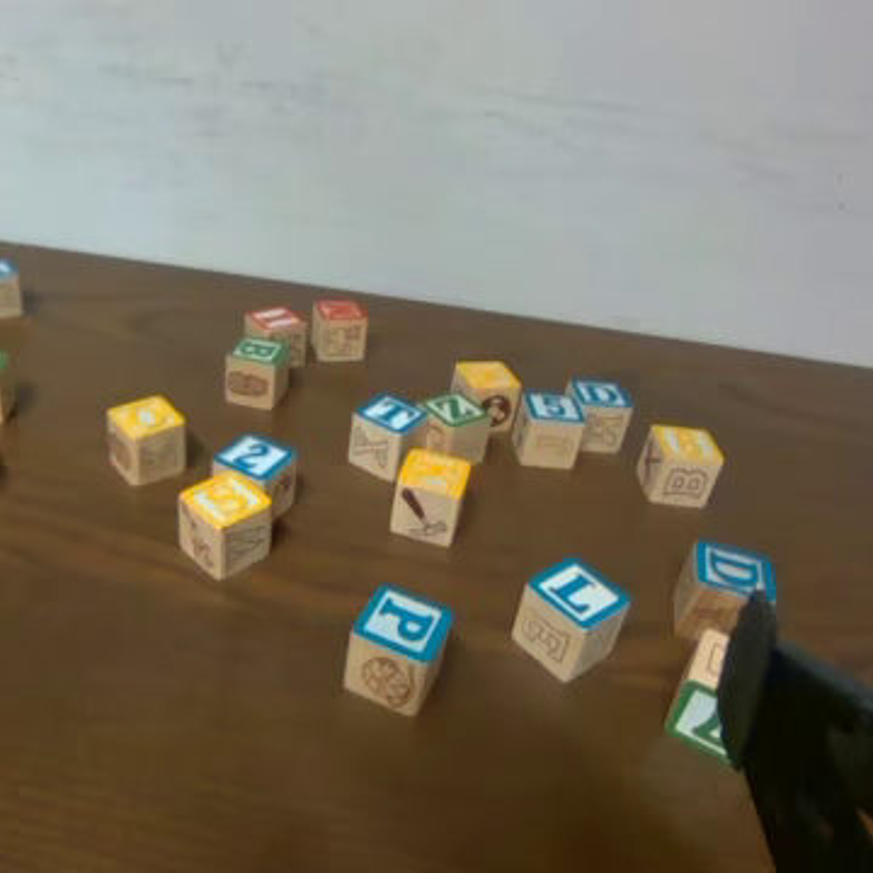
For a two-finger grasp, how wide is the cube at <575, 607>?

Approx. 1.6 in.

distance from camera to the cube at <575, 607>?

Approx. 11.9 in.

